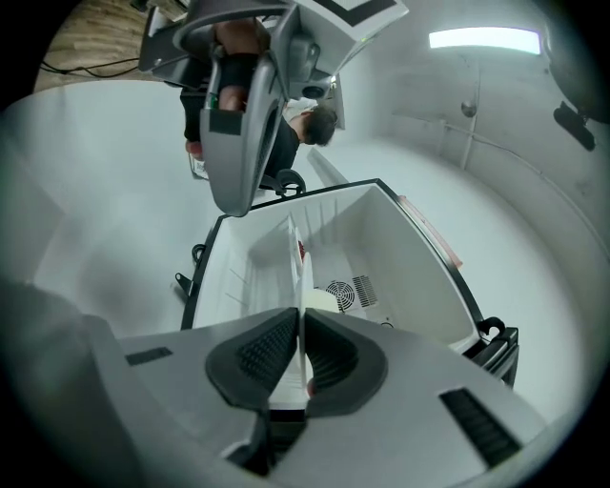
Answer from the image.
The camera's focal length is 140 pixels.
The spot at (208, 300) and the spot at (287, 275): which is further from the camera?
spot at (287, 275)
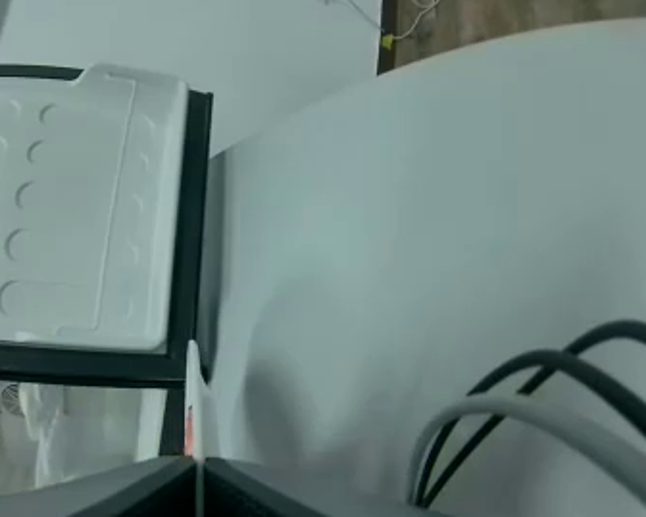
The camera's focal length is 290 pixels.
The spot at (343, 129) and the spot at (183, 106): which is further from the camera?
spot at (183, 106)
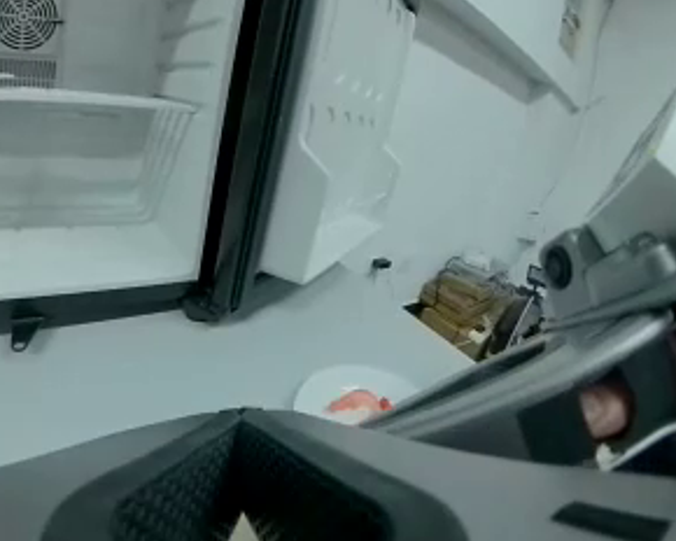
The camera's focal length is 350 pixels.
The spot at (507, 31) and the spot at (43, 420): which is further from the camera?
spot at (507, 31)
